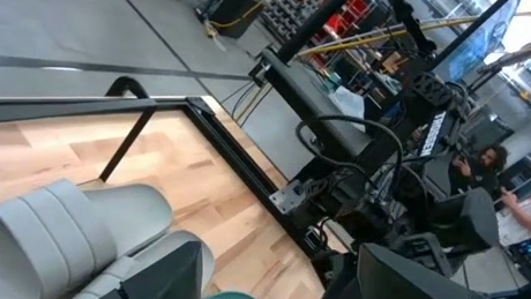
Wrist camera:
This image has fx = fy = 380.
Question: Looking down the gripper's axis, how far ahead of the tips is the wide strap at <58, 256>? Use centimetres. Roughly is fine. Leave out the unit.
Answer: 19

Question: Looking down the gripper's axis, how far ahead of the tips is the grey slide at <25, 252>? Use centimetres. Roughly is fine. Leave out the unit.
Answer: 18

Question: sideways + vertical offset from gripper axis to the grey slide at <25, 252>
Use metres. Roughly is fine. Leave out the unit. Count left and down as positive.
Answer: [0.20, 0.10]

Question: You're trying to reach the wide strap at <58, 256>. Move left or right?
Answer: left

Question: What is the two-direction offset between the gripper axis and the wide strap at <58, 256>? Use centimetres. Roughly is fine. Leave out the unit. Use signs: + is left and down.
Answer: [18, 11]

